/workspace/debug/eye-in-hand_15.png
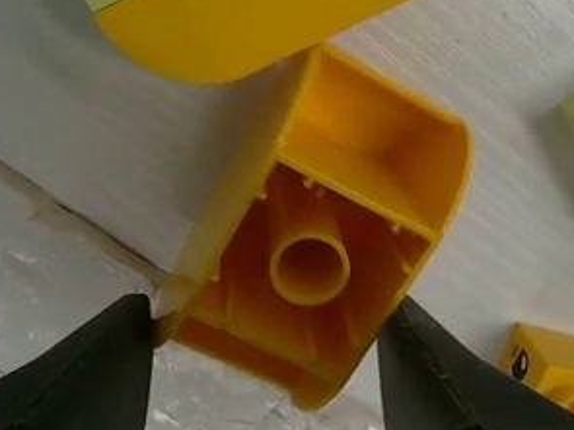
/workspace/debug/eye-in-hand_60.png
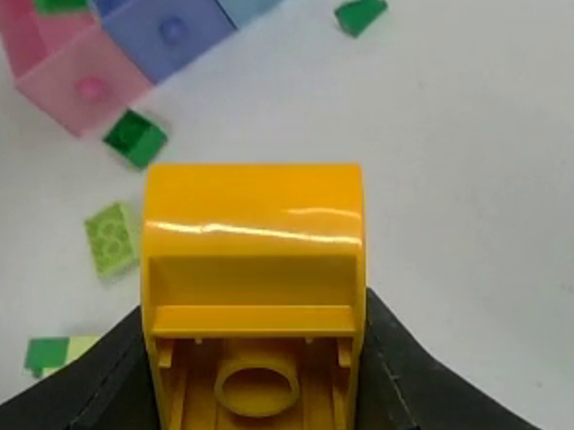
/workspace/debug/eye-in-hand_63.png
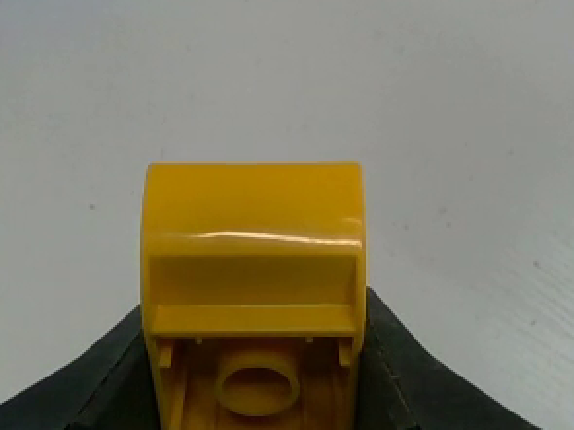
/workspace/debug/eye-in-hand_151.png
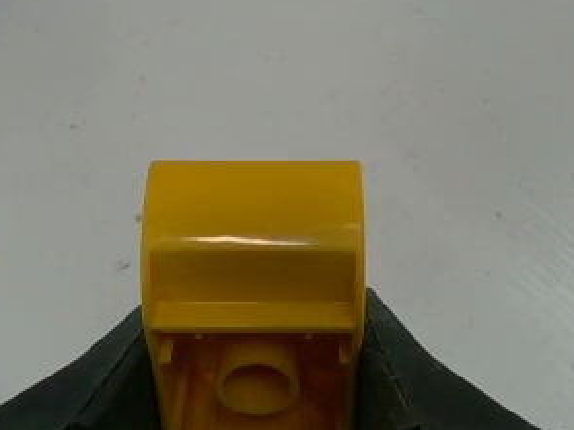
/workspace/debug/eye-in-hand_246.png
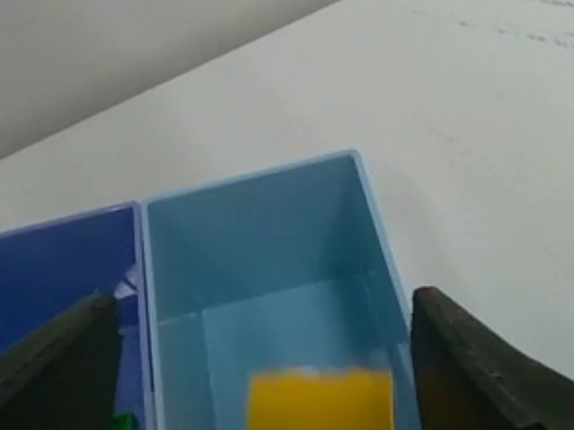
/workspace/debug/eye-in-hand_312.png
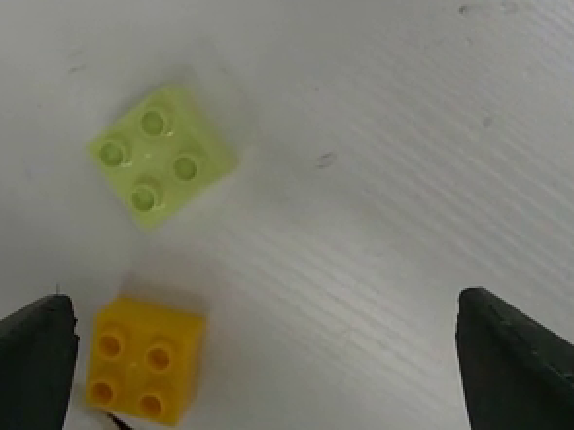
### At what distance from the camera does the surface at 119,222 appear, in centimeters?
Roughly 25.2 centimeters from the viewpoint.

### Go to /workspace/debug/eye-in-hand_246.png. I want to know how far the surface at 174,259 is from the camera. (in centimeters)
The camera is 27.3 centimeters from the surface at 174,259.

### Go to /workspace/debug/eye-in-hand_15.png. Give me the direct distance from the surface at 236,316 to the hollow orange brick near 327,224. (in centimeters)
That's roughly 2.1 centimeters.

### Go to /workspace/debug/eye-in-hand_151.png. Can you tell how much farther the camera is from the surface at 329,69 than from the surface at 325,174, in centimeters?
The surface at 329,69 is farther by 28.4 centimeters.

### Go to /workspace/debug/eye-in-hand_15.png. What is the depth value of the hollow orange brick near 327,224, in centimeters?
12.4 centimeters or so.

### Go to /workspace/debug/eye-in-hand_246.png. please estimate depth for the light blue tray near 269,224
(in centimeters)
27.1 centimeters from the camera.

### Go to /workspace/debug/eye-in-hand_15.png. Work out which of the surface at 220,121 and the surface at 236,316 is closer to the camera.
The surface at 236,316, by the look of it.

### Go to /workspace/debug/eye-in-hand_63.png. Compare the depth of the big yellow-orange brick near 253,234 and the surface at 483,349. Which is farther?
The surface at 483,349 is further away.

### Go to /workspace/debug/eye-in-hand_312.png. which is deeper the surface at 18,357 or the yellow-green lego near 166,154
The more distant is the yellow-green lego near 166,154.

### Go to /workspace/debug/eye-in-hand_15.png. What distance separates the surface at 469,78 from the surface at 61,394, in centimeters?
Just about 10.4 centimeters.

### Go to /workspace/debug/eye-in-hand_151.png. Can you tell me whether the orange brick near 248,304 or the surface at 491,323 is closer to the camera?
The orange brick near 248,304 is closer to the camera.

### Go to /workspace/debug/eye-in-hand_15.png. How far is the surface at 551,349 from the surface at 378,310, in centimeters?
I get 6.3 centimeters.

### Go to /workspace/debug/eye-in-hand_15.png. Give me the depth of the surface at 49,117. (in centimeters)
It's roughly 15.4 centimeters from the lens.

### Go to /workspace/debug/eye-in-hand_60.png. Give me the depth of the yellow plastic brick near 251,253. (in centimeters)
Approximately 10.7 centimeters.

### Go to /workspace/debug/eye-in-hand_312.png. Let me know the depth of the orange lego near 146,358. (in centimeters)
Around 23.5 centimeters.

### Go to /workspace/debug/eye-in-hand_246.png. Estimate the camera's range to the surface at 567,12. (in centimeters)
Its depth is about 39.2 centimeters.

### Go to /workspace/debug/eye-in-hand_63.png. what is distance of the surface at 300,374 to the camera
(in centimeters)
The surface at 300,374 sits about 12.5 centimeters away.

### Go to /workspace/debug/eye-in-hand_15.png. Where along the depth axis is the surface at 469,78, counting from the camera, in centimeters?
Maybe 15.8 centimeters.

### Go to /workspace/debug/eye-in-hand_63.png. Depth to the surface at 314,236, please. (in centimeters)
Approximately 10.8 centimeters.

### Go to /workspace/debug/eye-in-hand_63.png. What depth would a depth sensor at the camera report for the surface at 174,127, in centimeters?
Roughly 42.9 centimeters.

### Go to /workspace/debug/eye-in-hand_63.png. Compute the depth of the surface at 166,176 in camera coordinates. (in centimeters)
It's 11.1 centimeters away.

